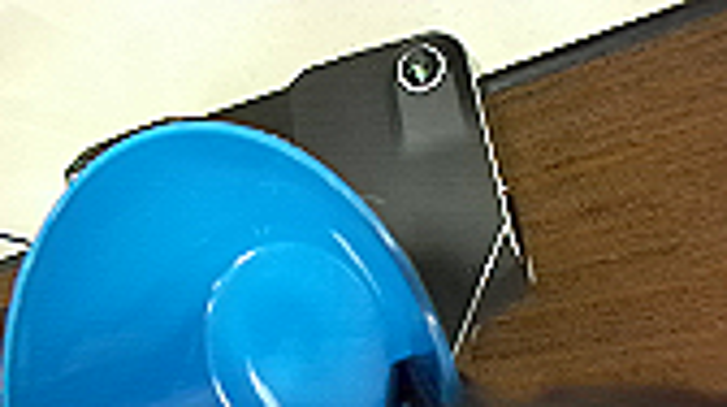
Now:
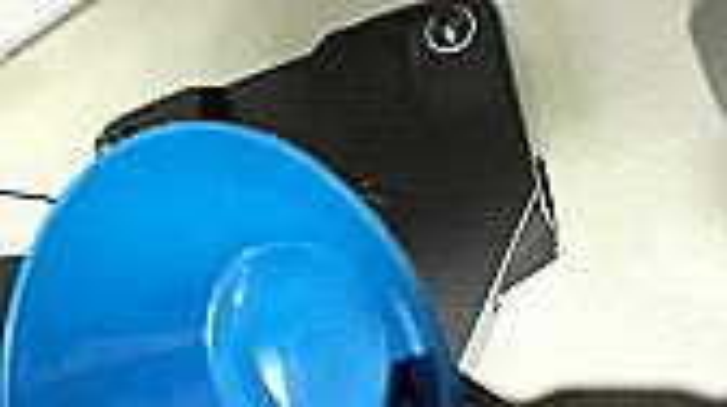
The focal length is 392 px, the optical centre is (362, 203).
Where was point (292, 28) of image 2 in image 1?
[271, 62]
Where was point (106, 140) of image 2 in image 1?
[75, 169]
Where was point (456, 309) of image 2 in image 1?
hidden
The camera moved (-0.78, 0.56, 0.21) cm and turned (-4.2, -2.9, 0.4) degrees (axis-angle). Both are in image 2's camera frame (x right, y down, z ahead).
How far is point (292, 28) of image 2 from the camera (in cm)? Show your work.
Same point in image 1: (271, 62)
Lens distortion: small
Without the rotation = (271, 62) rotated by (4.2, 2.9, -0.4) degrees = (288, 31)
Parallax in x = 288 - 292 = -4 px, too small to triangulate
Depth by eye ≈ 82.5 cm
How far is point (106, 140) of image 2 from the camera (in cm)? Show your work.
Same point in image 1: (75, 169)
Lens distortion: small
Without the rotation = (75, 169) rotated by (4.2, 2.9, -0.4) degrees = (102, 143)
Parallax in x = 102 - 106 = -4 px, too small to triangulate
Depth by eye ≈ 61.7 cm
